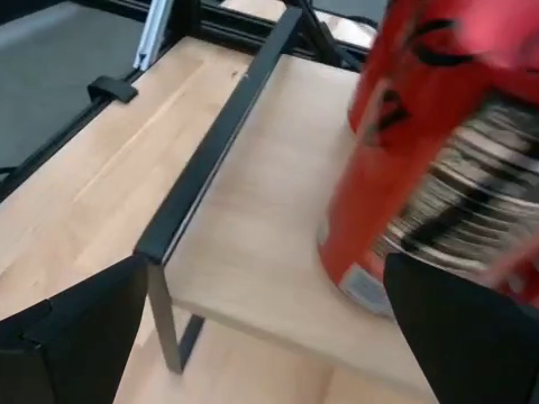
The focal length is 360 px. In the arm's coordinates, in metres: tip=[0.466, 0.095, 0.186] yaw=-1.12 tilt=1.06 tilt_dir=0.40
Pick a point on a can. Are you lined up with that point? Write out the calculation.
Can: at (441, 168)
Spot straight below the gripper: (255, 321)
Error right in the image ≈ 0.042 m
Error up in the image ≈ 0.013 m
Image right, in the arm's axes = (cos(yaw), sin(yaw)) = (cos(-1.12), sin(-1.12)) = (0.436, -0.900)
Image up, in the arm's axes = (-sin(yaw), cos(yaw)) = (0.900, 0.436)
Move = error right * image right + error up * image up = 0.042 * (0.436, -0.900) + 0.013 * (0.900, 0.436) = (0.030, -0.032) m
Target = tip + move = (0.466, 0.095) + (0.030, -0.032) = (0.496, 0.063) m
Length of the move = sqrt(0.030^2 + (-0.032)^2) = 0.044 m
Lined up (within 0.02 m)? 0.044 >= 0.02, so no
